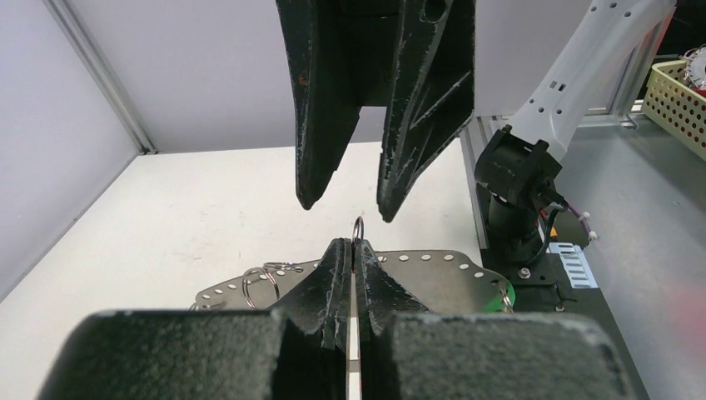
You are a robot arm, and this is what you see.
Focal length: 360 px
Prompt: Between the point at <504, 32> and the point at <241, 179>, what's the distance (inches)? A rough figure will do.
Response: about 21 inches

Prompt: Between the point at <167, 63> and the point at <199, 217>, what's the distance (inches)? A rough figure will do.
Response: about 13 inches

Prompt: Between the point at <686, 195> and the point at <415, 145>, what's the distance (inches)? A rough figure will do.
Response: about 22 inches

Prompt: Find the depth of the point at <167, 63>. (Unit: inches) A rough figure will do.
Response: about 28 inches

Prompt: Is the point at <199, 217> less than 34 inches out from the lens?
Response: yes

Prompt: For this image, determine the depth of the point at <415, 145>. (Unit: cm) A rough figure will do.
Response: about 17 centimeters

